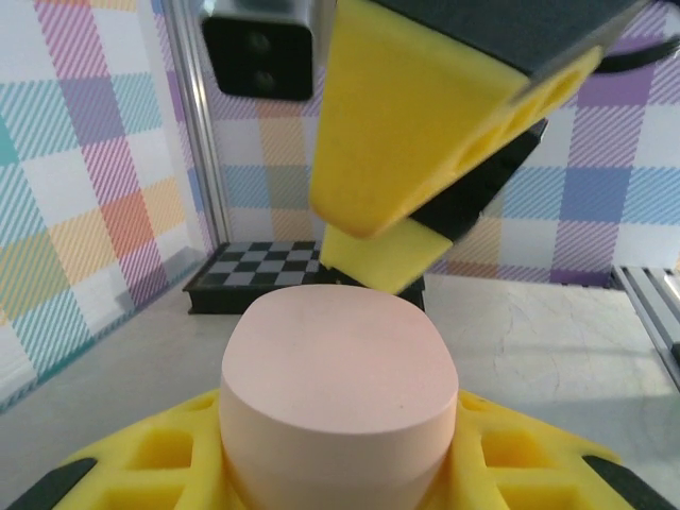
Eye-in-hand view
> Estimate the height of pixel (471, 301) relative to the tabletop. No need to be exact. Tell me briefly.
Pixel (471, 301) is 0 centimetres above the tabletop.
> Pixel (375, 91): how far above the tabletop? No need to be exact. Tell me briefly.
Relative to the tabletop, the height of pixel (375, 91) is 33 centimetres.
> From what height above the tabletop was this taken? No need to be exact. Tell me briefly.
The lens's height over the tabletop is 33 centimetres.
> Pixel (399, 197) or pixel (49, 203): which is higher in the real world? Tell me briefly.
Of pixel (399, 197) and pixel (49, 203), pixel (399, 197) is higher.
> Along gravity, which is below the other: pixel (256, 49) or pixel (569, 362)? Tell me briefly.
The one that's lower is pixel (569, 362).
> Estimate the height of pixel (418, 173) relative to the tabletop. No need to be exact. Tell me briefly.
Pixel (418, 173) is 32 centimetres above the tabletop.
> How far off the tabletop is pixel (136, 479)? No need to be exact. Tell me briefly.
Measured up from the tabletop, pixel (136, 479) is at 29 centimetres.
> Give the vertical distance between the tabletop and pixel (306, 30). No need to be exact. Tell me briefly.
Measured up from the tabletop, pixel (306, 30) is at 35 centimetres.
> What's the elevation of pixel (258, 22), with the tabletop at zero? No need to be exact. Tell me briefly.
Measured up from the tabletop, pixel (258, 22) is at 35 centimetres.
